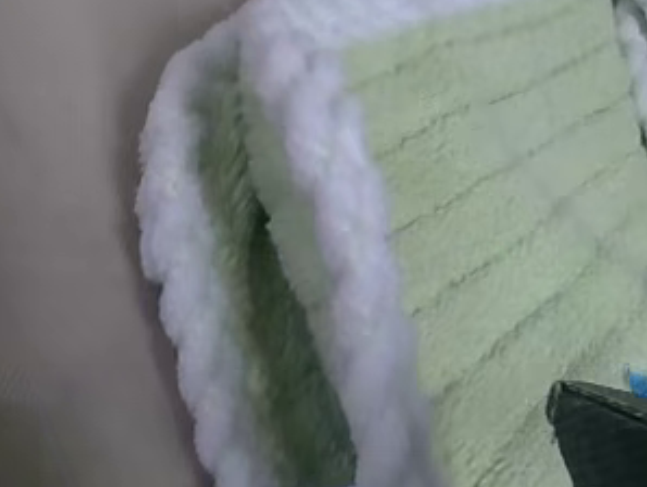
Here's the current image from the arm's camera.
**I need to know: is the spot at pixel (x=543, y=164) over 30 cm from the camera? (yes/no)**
no

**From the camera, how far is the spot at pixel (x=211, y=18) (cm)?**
I'd estimate 13.8 cm.

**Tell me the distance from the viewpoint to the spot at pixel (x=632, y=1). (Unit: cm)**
Approximately 22.3 cm.

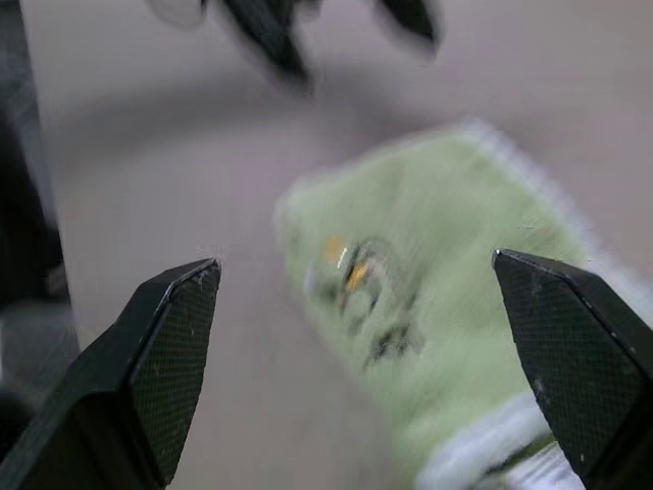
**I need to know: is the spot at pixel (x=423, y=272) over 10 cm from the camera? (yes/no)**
yes

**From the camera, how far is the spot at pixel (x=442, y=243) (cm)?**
I'd estimate 20.3 cm.

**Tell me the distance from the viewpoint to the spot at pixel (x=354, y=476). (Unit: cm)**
Approximately 14.5 cm.

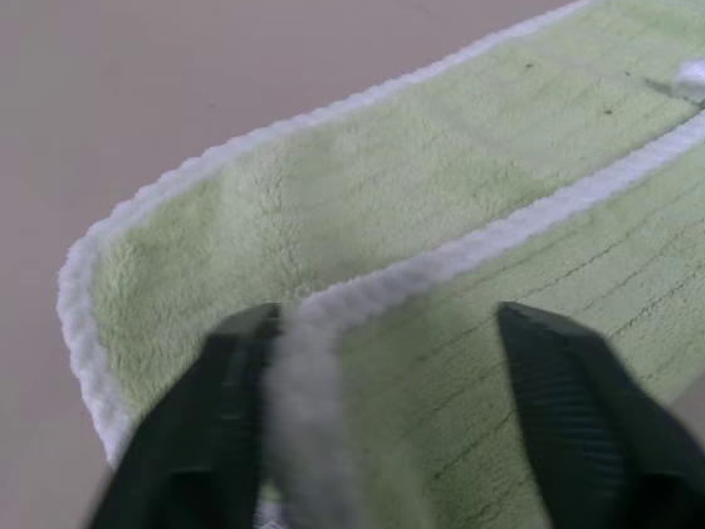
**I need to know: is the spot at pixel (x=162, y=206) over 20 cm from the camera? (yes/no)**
no

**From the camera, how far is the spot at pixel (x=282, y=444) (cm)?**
I'd estimate 7.7 cm.

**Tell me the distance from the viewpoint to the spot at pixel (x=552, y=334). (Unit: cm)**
Approximately 8.0 cm.

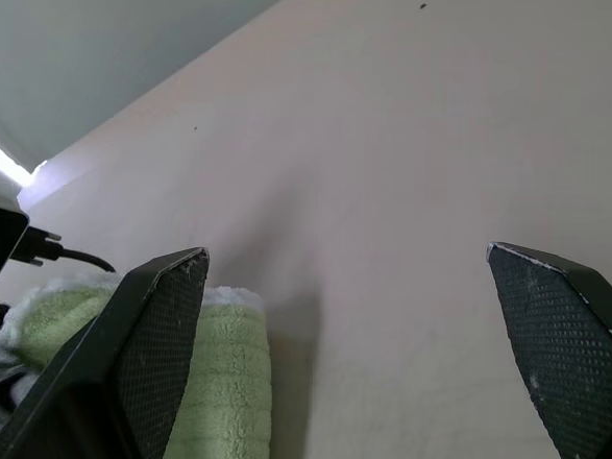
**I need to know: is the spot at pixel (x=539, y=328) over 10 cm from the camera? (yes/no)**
no

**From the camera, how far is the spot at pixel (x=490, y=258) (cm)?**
I'd estimate 10.3 cm.

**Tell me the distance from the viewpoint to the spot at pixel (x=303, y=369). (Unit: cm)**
Approximately 19.3 cm.

